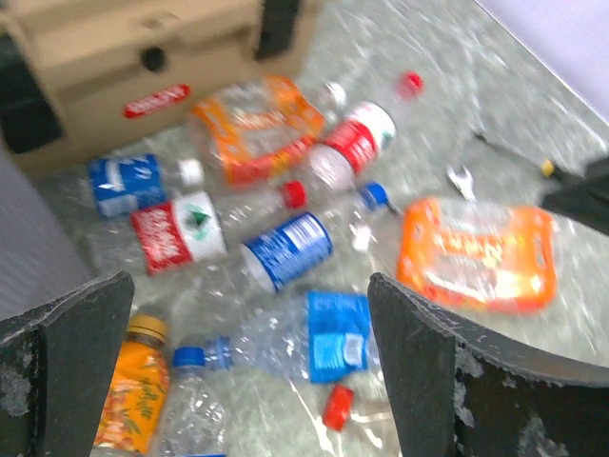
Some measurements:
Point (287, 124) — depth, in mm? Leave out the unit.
488
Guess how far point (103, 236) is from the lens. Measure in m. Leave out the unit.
0.387
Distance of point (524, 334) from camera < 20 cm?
No.
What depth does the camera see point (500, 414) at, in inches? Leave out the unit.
2.7
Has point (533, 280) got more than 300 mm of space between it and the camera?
Yes.
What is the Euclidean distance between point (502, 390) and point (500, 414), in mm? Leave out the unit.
4
